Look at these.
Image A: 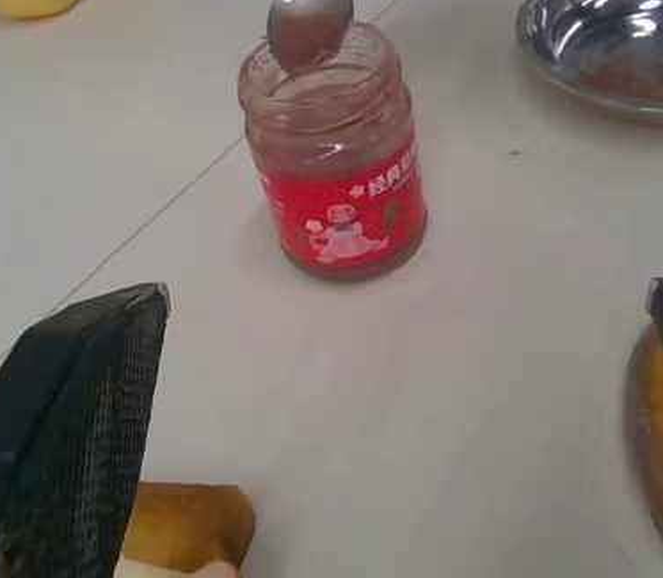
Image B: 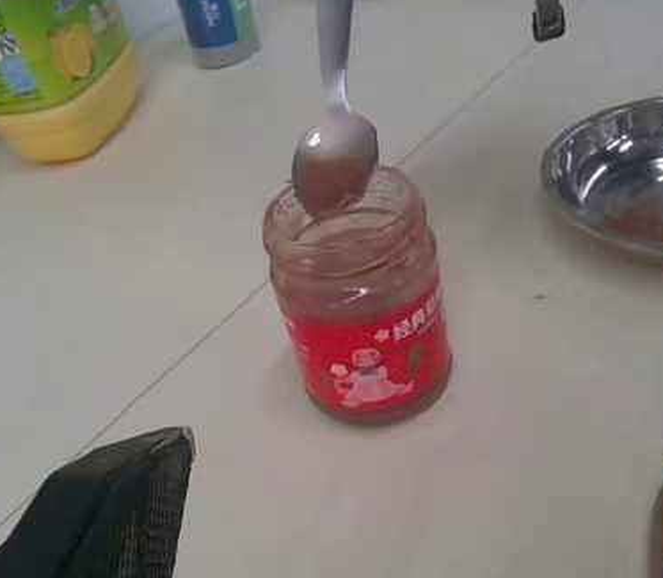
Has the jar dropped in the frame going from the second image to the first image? no
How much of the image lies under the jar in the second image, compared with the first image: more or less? less
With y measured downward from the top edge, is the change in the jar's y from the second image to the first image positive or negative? negative
